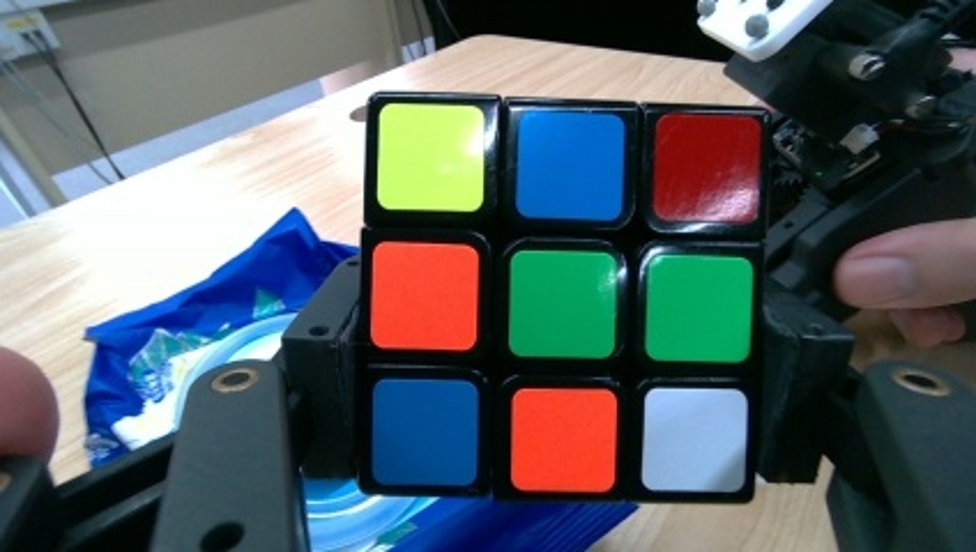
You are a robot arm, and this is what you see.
[INFO] the scrambled cube z distance from camera: 7.7cm
[INFO] the scrambled cube grip opening: 6.0cm
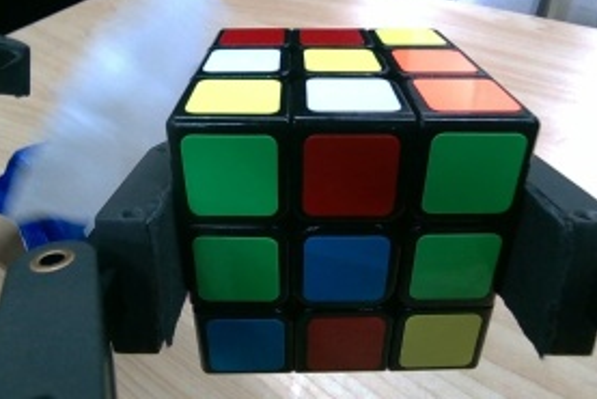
[INFO] the cube z distance from camera: 6.7cm
[INFO] the cube grip opening: 5.3cm
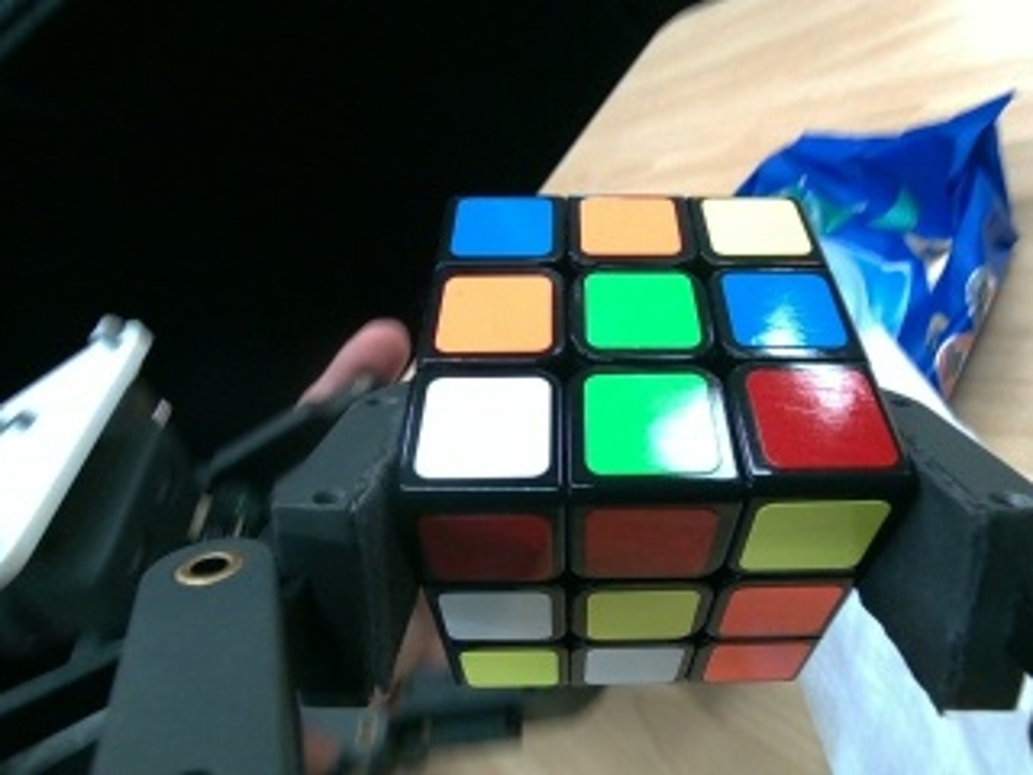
[INFO] the puzzle cube z distance from camera: 8.0cm
[INFO] the puzzle cube grip opening: 5.5cm
